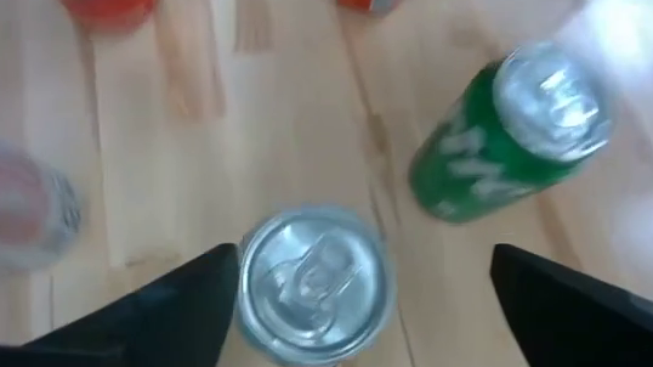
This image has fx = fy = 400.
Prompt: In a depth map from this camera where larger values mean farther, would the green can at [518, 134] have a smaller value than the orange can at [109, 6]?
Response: Yes.

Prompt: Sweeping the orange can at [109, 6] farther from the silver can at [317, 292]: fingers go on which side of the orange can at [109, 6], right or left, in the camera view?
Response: Right.

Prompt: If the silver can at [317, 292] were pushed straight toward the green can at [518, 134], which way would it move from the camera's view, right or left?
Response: Right.

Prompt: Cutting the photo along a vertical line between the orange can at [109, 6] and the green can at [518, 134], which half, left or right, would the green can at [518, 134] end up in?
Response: Right.

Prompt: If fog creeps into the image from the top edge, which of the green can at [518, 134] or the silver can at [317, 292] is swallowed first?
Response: The green can.

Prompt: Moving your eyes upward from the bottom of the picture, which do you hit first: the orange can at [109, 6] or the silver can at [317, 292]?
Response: The silver can.

